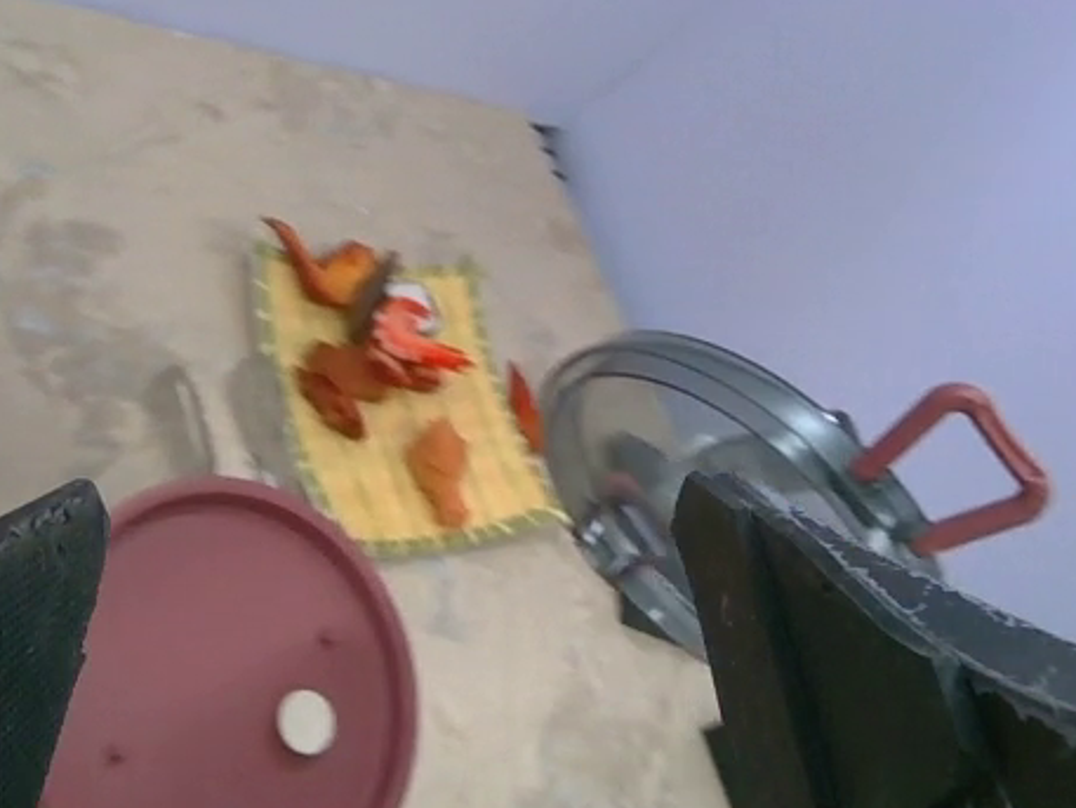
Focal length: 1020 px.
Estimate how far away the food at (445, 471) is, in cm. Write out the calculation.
Actual size ≈ 6.1 cm
Opposite edges: (422, 429), (467, 512)
Size in the image = √((467 − 422)² + (512 − 429)²) = 94 px
Depth = focal length × actual size ÷ size in the image = 1020 × 6.1 ÷ 94 = 66.2 cm
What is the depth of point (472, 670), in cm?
63.0
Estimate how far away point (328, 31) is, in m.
0.806
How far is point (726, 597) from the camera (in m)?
0.127
